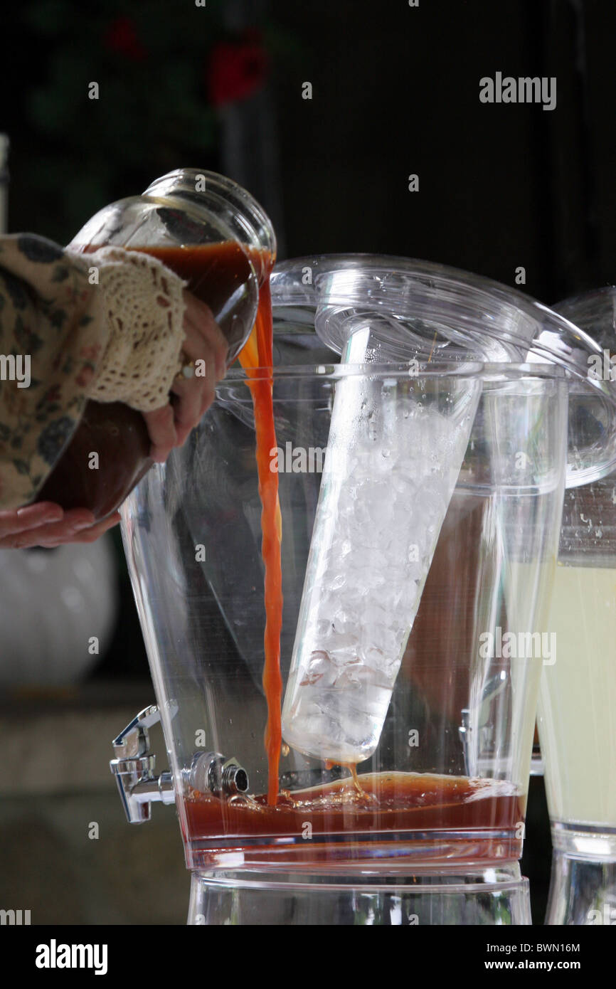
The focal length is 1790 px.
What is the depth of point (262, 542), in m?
1.097
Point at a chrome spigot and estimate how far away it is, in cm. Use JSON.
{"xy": [139, 768], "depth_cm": 118.7}
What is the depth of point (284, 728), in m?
1.089
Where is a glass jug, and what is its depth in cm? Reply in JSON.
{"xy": [212, 272], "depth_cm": 104.9}
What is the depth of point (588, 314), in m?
1.299
